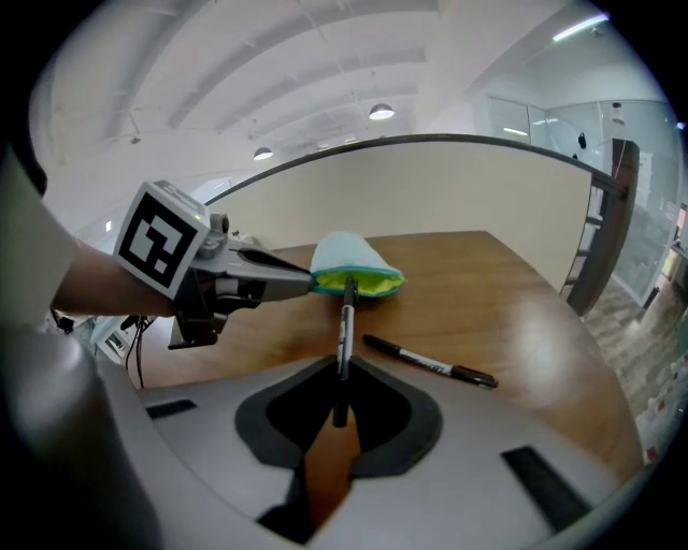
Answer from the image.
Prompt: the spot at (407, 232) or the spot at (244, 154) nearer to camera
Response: The spot at (407, 232), by the look of it.

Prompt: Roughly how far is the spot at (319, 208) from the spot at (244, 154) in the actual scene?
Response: Best guess: 5.438 m.

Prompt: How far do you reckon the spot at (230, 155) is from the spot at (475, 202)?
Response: Approximately 5.597 m.

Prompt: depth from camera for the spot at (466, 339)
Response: Estimated at 0.158 m.

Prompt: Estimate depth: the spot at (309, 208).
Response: Around 0.479 m.

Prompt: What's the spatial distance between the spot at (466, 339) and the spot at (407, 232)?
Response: Around 0.364 m, point to point.

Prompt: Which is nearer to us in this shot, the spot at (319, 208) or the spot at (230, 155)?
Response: The spot at (319, 208) is closer to the camera.

